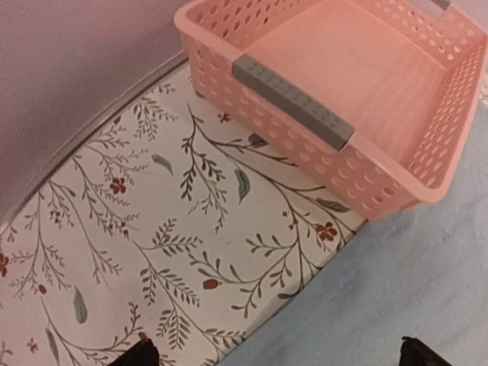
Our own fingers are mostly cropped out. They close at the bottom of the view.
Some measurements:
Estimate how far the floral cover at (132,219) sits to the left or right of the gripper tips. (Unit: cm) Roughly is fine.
left by 11cm
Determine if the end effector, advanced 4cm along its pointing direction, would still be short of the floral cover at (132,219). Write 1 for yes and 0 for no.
1
